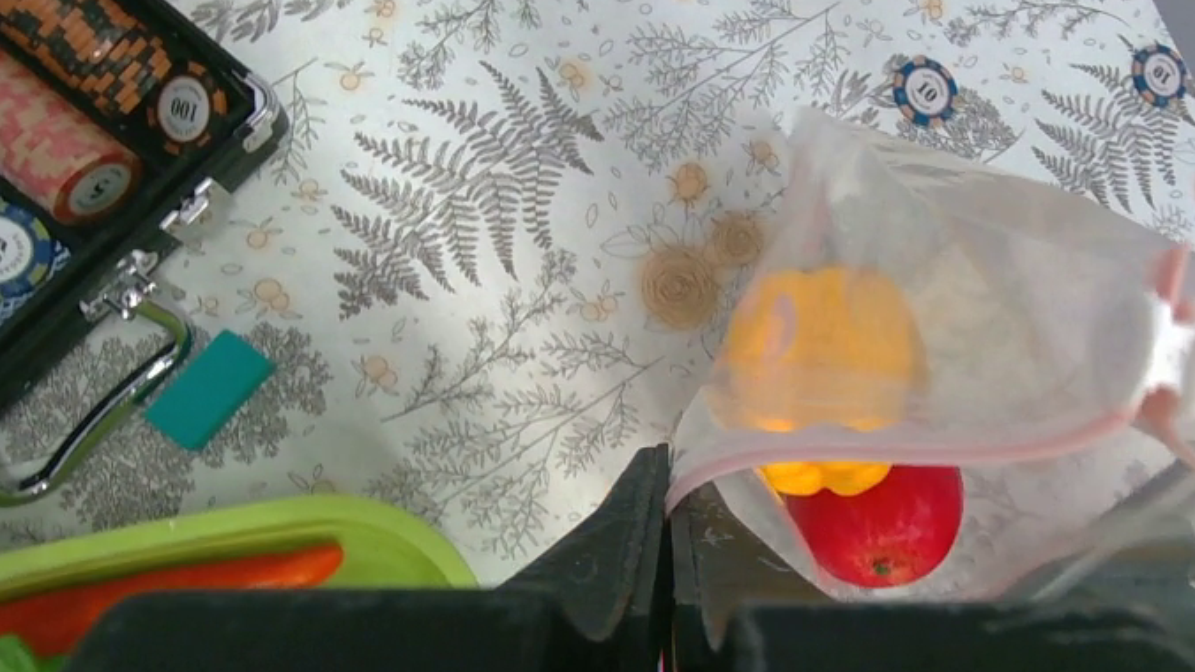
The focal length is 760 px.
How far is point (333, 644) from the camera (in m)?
0.032
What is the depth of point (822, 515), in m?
0.320
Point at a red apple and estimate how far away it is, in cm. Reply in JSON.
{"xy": [881, 534], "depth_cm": 31.3}
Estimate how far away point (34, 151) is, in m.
0.292
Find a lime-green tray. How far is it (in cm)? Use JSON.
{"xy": [220, 538], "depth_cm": 28.8}
